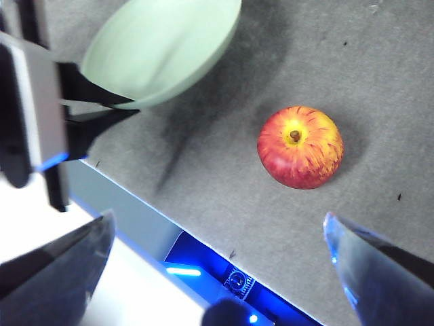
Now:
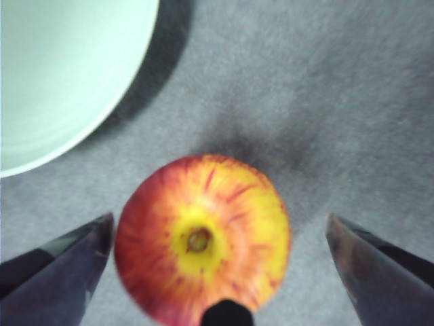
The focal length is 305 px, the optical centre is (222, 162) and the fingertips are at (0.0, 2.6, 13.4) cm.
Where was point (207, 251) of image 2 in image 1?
[298, 140]
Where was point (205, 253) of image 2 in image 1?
[298, 141]
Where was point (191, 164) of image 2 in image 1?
[290, 107]
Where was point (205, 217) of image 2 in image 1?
[297, 125]
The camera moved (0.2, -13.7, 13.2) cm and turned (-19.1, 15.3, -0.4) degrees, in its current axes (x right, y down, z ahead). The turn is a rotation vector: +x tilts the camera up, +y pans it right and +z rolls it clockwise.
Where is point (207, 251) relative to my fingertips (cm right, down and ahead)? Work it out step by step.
Same point in image 1: (298, 140)
Lens distortion: small
Corrected for the turn = (298, 140) rotated by (19.1, -15.3, 0.4) degrees = (218, 33)
Parallax in y = 33 - 251 = -218 px
Pixels from centre = 33 - 162 = -129 px
Depth = (focal length * move down - pixels from centre * move ahead) / parallax = (305 * (-13.7) - (-129) * 13.2) / (-218) = (-4178.5 - (-1702.8)) / (-218) = -2475.7 / (-218) = 11.4 cm
Right of the camera = (x - centre x) * depth / focal length = (207 - 222) * 11.4 / 305 = -0.6 cm
Down from the camera = (y - centre y) * depth / focal length = (251 - 162) * 11.4 / 305 = 3.3 cm
From the fingertips = (right, down, depth) - fingertips = (-0.6, 3.3, 11.4) - (0.0, 2.6, 13.4) = (-0.6, 0.7, -2.0) cm
Between the fingers? yes
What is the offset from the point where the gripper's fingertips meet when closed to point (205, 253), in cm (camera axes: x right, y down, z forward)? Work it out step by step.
Same point in image 1: (298, 141)
Lens distortion: small
Corrected for the turn = (298, 141) rotated by (19.1, -15.3, 0.4) degrees = (218, 34)
Parallax in y = 34 - 253 = -219 px
Pixels from centre = 34 - 162 = -128 px
Depth = (focal length * move down - pixels from centre * move ahead) / parallax = (305 * (-13.7) - (-128) * 13.2) / (-219) = (-4178.5 - (-1689.6)) / (-219) = -2488.9 / (-219) = 11.4 cm
Right of the camera = (x - centre x) * depth / focal length = (205 - 222) * 11.4 / 305 = -0.6 cm
Down from the camera = (y - centre y) * depth / focal length = (253 - 162) * 11.4 / 305 = 3.4 cm
From the fingertips = (right, down, depth) - fingertips = (-0.6, 3.4, 11.4) - (0.0, 2.6, 13.4) = (-0.6, 0.8, -2.0) cm
Between the fingers? yes
